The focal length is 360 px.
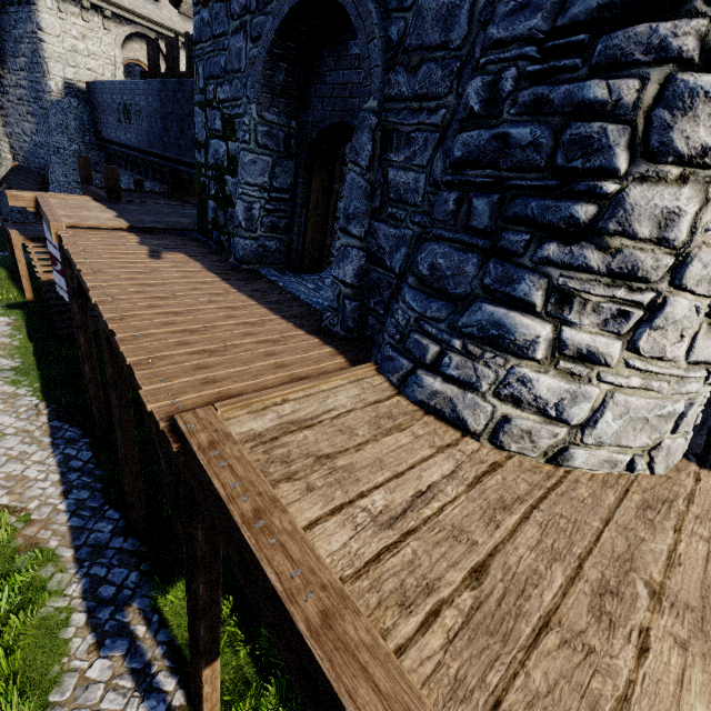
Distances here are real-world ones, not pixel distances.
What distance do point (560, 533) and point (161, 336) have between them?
15.0ft

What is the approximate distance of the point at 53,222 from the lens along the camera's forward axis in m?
7.61

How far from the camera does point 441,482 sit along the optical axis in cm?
283

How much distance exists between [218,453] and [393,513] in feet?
4.42

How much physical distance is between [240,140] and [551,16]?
17.8 feet

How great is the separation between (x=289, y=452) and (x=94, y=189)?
46.9 feet

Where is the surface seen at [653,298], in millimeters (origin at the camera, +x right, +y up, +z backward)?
(2317, 444, -2762)

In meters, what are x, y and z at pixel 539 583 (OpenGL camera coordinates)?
(1.15, -1.42, -2.21)

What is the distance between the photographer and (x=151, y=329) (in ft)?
14.8

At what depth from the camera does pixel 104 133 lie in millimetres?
19062

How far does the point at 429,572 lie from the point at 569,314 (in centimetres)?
229

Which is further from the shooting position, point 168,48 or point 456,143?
point 168,48

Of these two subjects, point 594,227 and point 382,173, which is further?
point 382,173

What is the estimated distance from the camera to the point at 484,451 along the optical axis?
3.29 m

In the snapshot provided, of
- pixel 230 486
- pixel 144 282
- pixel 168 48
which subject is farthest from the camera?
pixel 168 48

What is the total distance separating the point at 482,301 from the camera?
3475mm

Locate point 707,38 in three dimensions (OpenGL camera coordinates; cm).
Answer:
(223, 201, -225)

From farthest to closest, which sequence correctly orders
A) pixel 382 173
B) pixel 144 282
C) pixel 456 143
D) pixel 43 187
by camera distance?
pixel 43 187 > pixel 144 282 > pixel 382 173 > pixel 456 143

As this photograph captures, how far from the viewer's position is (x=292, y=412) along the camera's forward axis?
3.28m

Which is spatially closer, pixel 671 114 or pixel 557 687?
pixel 557 687

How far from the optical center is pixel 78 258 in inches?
249

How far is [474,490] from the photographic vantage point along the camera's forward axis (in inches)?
111

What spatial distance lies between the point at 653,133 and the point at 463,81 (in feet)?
6.20
